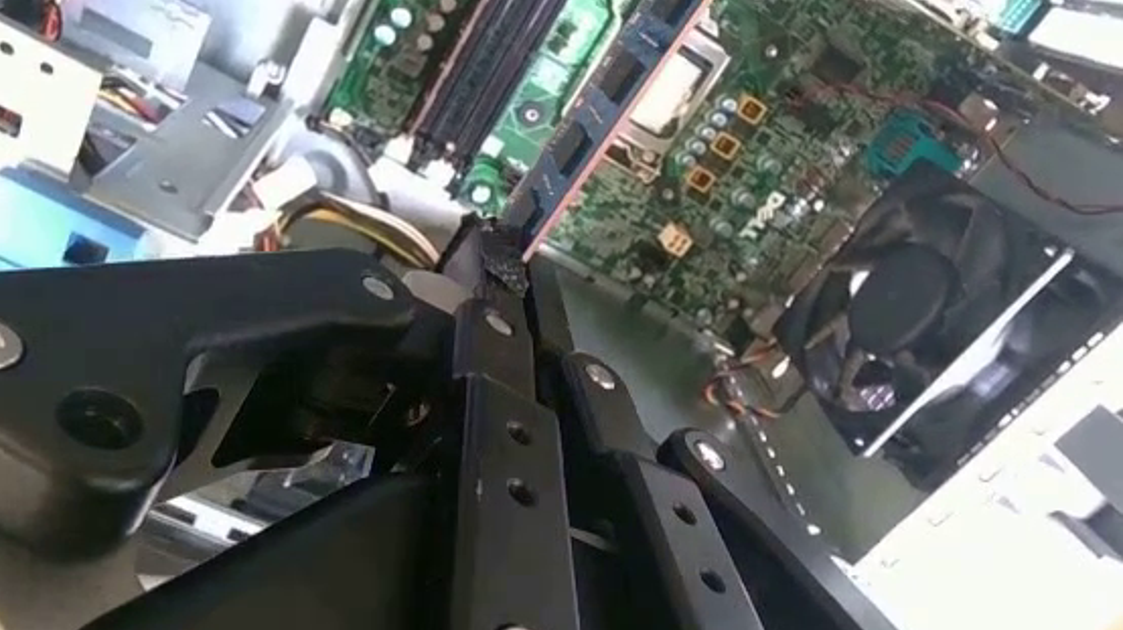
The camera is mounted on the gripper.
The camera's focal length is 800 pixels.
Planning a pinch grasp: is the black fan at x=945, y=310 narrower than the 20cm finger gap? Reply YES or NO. YES.
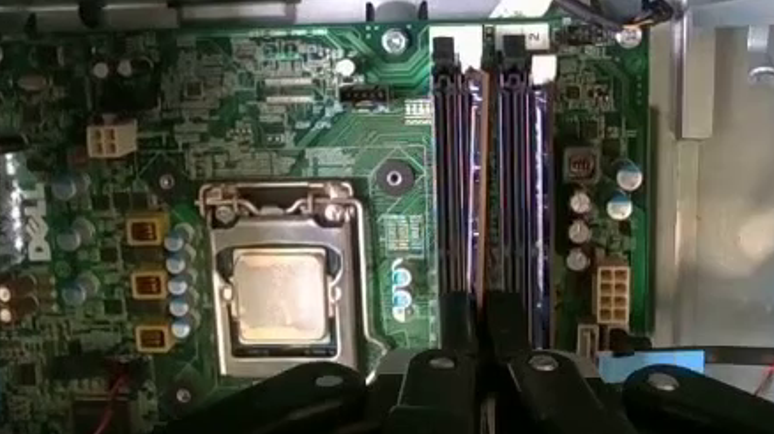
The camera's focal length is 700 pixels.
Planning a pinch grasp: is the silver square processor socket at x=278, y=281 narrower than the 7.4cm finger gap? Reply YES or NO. YES.
